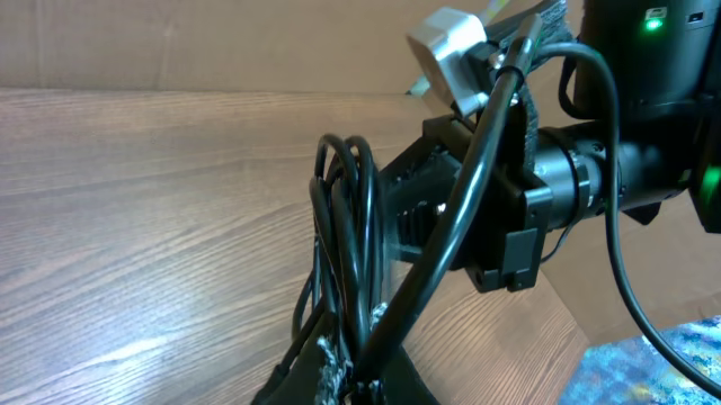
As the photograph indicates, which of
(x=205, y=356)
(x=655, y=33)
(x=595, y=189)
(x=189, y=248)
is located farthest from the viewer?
(x=189, y=248)

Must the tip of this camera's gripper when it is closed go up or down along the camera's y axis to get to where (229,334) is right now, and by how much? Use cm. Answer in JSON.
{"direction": "down", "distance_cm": 13.3}

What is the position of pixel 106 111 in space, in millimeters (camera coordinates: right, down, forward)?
(-374, -134, 532)

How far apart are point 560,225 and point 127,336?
443mm

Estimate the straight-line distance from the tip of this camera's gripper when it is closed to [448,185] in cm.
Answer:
10.9

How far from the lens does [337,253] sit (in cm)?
9.9

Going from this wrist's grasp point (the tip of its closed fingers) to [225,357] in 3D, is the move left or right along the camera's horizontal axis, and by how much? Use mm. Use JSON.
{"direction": "left", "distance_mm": 166}

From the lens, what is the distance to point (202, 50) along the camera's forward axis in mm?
582

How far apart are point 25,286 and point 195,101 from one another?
372 millimetres

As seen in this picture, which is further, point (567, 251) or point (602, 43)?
point (567, 251)

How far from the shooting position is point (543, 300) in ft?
2.92

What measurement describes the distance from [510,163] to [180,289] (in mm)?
431

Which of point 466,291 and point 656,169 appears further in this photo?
point 466,291

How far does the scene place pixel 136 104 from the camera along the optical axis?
0.57 metres

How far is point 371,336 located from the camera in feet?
0.25

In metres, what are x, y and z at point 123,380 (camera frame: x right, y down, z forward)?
(-0.251, 0.187, 0.381)

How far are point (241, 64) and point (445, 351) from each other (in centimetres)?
62.2

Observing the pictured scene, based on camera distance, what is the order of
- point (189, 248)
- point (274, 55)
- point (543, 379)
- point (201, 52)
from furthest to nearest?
point (543, 379) → point (274, 55) → point (201, 52) → point (189, 248)

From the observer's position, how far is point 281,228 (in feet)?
1.94

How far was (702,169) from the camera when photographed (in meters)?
0.18

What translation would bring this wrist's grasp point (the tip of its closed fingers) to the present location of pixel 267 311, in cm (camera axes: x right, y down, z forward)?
(-12.9, 11.6, 41.0)

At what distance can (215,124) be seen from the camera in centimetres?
62.9

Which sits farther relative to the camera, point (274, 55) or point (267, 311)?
point (274, 55)

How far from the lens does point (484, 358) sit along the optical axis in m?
0.68

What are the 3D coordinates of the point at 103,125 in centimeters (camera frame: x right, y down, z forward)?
(-37.0, -11.1, 51.9)

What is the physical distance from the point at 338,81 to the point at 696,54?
2.403 ft

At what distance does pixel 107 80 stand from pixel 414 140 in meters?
0.66
